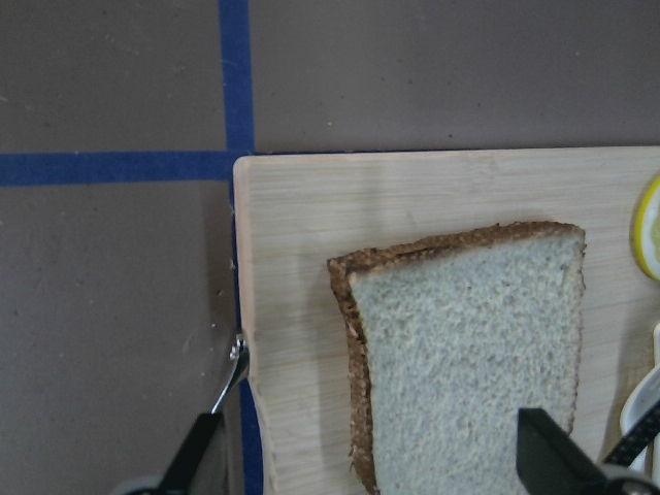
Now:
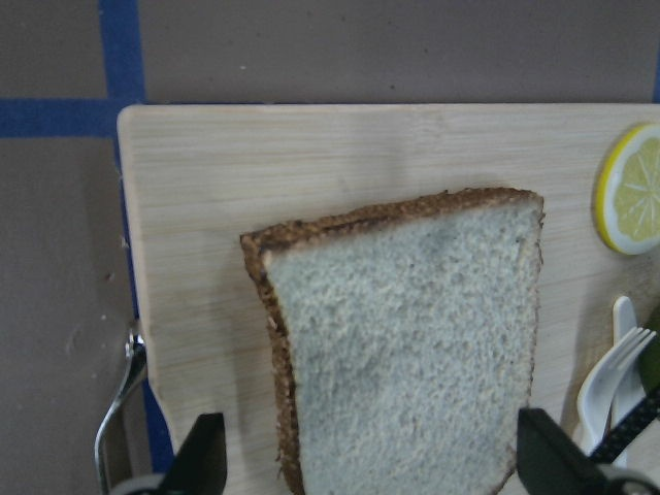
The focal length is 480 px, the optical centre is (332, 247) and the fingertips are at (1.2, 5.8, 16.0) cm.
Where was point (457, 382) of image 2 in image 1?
[508, 393]
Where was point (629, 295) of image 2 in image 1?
out of view
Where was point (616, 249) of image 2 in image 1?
[654, 277]
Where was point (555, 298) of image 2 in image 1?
[598, 321]
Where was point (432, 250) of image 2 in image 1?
[487, 274]
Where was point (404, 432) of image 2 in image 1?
[461, 435]
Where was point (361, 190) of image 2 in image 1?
[425, 223]
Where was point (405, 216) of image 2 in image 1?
[464, 245]
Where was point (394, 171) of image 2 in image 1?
[453, 207]
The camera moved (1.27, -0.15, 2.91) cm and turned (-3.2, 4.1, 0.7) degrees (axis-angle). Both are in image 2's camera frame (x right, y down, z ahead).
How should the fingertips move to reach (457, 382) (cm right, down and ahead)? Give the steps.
Match in image 1: (508, 393)
Lens distortion: small
Corrected for the turn = (508, 393) rotated by (3.2, -4.1, -0.7) degrees = (469, 359)
Parallax in y = 359 − 382 = -23 px
Pixels from centre = 359 − 247 = 112 px
Depth = (focal length × move down − pixels from centre × move ahead) ÷ parallax = (480 × (-0.15) − 112 × 2.91) ÷ (-23) = (-72 − 325.92) ÷ (-23) = -397.92 ÷ (-23) = 17.3 cm
Right of the camera = (x − centre x) × depth ÷ focal length = (457 − 332) × 17.3 ÷ 480 = 4.5 cm
Down from the camera = (y − centre y) × depth ÷ focal length = (382 − 247) × 17.3 ÷ 480 = 4.9 cm
Offset = (right, down, depth) − fingertips = (4.5, 4.9, 17.3) − (1.2, 5.8, 16.0) = (3.3, -0.9, 1.3) cm
Is that point where the fingertips would close? maybe
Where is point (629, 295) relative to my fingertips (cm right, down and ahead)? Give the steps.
Match in image 1: out of view, so can't triangulate
Depth by eye ≈ 23.3 cm
Right of the camera = (x − centre x) × depth ÷ focal length = (629 − 332) × 23.3 ÷ 480 = 14.4 cm
Down from the camera = (y − centre y) × depth ÷ focal length = (295 − 247) × 23.3 ÷ 480 = 2.3 cm
Offset = (right, down, depth) − fingertips = (14.4, 2.3, 23.3) − (1.2, 5.8, 16.0) = (13.2, -3.5, 7.3) cm
Is that point where the fingertips would close? no
